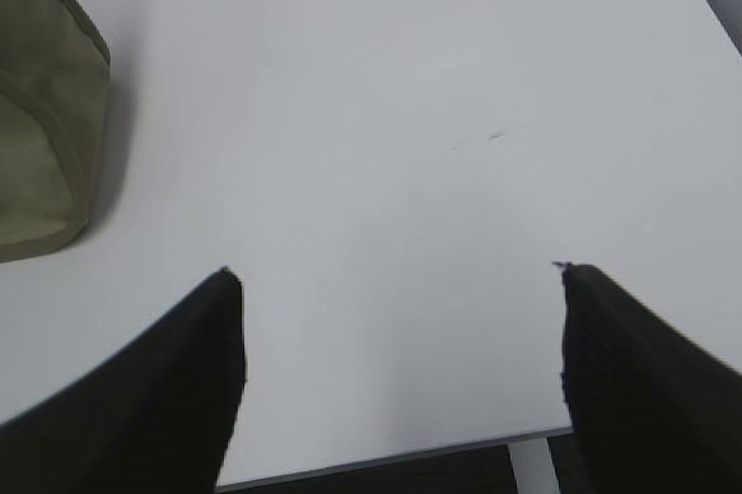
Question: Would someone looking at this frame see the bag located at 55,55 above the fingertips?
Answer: yep

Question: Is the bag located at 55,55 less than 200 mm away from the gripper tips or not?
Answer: nope

